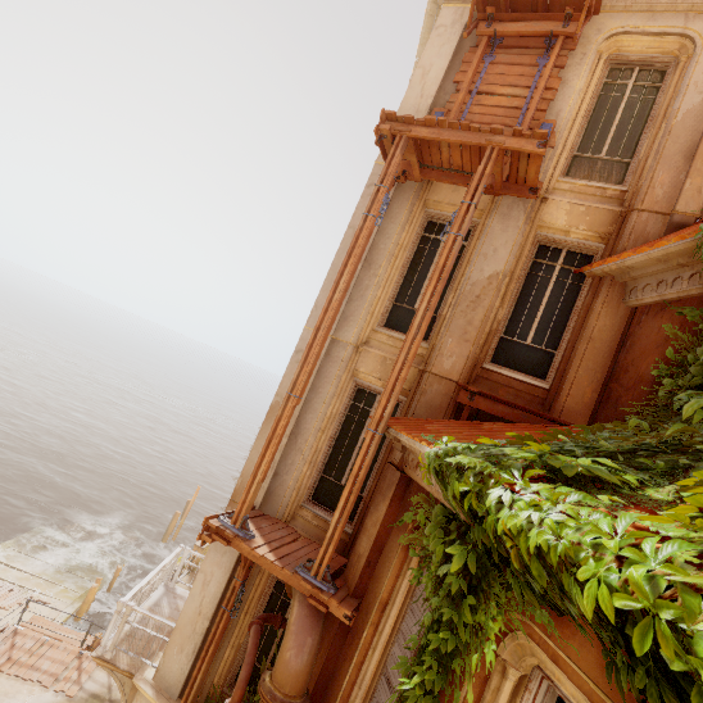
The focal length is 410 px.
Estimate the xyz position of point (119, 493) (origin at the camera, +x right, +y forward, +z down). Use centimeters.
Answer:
(-2445, 4169, 1500)

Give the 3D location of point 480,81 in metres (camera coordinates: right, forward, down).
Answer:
(2.62, 8.77, -5.50)

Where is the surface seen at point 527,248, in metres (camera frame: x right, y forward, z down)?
(3.28, 7.90, -1.91)

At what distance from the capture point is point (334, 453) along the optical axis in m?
8.34

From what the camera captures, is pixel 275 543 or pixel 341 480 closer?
pixel 275 543

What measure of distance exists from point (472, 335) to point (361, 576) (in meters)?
4.51

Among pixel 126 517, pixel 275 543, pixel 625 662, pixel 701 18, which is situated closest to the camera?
pixel 625 662

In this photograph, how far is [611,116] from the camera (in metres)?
8.34

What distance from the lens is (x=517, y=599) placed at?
3167mm

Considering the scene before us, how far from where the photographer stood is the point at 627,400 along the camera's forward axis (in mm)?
6238

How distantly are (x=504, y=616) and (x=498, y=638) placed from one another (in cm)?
20

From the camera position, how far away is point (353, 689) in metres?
5.38

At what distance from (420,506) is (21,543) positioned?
33135mm

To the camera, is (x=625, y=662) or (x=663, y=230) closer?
(x=625, y=662)

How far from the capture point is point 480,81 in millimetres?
8767

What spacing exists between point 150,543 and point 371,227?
38241 mm

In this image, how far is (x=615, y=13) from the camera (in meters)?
8.34

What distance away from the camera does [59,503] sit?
3486 centimetres

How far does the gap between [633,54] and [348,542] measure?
10725 mm

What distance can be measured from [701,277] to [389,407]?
15.1ft

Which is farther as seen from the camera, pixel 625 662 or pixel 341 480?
pixel 341 480

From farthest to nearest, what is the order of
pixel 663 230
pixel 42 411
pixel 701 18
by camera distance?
pixel 42 411 > pixel 701 18 > pixel 663 230

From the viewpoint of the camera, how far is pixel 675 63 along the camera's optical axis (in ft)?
26.3
